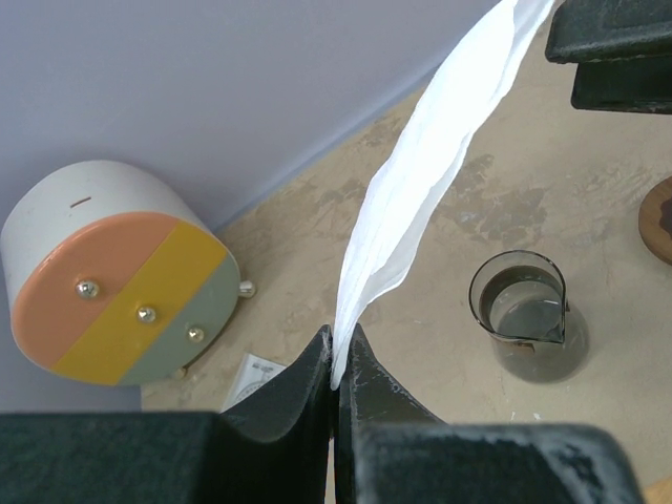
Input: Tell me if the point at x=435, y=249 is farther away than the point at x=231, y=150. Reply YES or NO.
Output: NO
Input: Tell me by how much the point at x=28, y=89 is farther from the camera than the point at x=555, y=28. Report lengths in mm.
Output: 446
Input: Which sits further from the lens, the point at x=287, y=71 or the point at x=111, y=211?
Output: point at x=287, y=71
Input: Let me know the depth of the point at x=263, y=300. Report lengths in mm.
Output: 640
